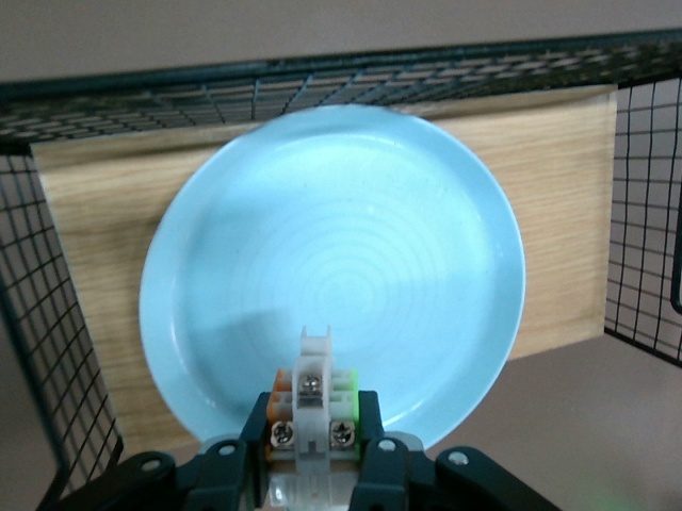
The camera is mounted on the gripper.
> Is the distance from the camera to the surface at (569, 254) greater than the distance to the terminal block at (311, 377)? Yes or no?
Yes
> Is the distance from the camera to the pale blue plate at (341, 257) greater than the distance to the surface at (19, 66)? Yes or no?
No
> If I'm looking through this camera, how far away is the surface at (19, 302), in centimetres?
Depth: 24.0 centimetres.
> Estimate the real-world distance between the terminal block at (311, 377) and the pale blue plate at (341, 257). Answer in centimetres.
Somewhere around 8.7 centimetres.
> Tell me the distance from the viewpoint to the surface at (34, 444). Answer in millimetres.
The depth is 352 millimetres.
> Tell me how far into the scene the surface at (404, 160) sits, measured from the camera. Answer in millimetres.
Close to 199 millimetres.
